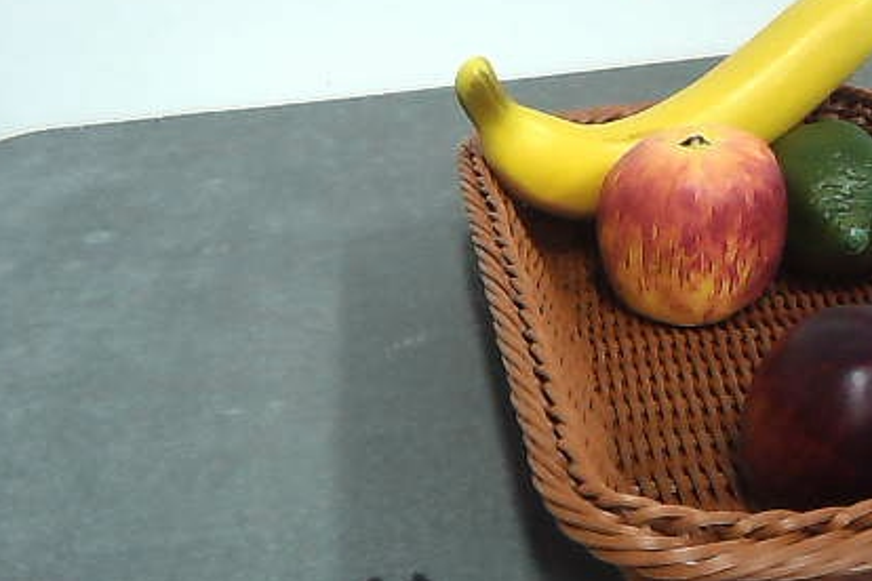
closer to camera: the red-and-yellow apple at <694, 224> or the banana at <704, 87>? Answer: The red-and-yellow apple.
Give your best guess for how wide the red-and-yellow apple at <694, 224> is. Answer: About 0.067 meters.
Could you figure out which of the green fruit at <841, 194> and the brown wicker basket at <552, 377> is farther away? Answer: The green fruit.
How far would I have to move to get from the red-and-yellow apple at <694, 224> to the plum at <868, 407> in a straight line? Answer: About 0.113 meters.
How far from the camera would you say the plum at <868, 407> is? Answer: About 0.245 meters.
